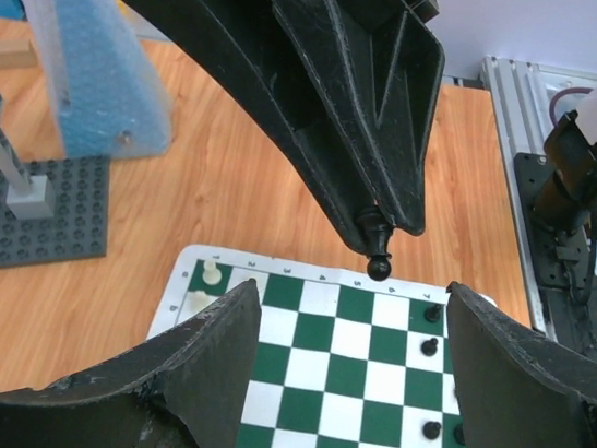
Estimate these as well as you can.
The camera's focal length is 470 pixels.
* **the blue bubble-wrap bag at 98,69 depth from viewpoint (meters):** 0.478
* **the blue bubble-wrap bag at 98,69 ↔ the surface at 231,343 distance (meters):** 0.439
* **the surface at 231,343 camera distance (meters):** 0.113
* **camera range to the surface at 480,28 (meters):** 0.697
